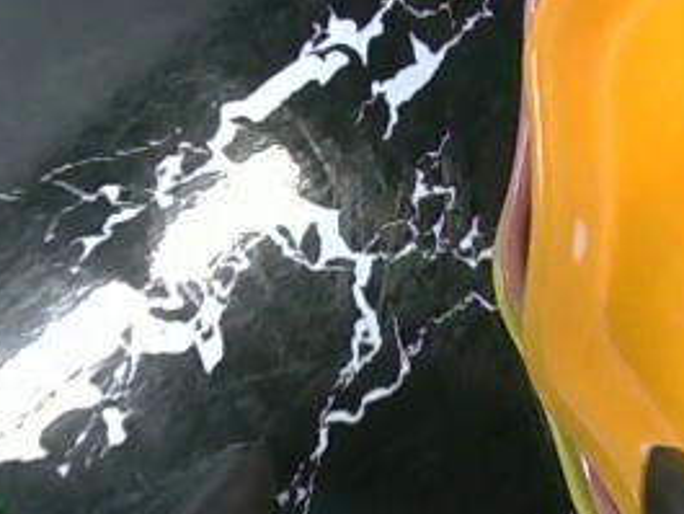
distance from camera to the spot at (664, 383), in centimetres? 16.6 centimetres
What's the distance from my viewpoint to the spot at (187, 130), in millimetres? 220 millimetres
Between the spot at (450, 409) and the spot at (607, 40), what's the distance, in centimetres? 8.7 centimetres
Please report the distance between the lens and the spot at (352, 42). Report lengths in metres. 0.218 metres
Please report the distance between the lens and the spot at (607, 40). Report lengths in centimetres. 16.1 centimetres
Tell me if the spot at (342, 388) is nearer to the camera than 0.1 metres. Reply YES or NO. NO
